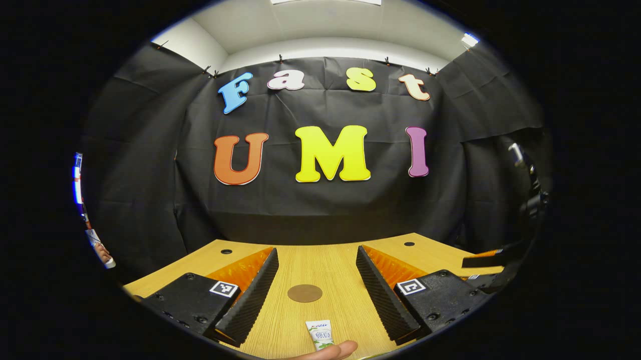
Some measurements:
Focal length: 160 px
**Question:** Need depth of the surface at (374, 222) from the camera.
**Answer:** 698 mm

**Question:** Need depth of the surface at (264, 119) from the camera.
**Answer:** 690 mm

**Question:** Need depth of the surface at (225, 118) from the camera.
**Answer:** 672 mm

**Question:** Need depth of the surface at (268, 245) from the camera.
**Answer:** 648 mm

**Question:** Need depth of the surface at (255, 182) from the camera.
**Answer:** 666 mm

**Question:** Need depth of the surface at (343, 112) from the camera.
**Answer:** 705 mm

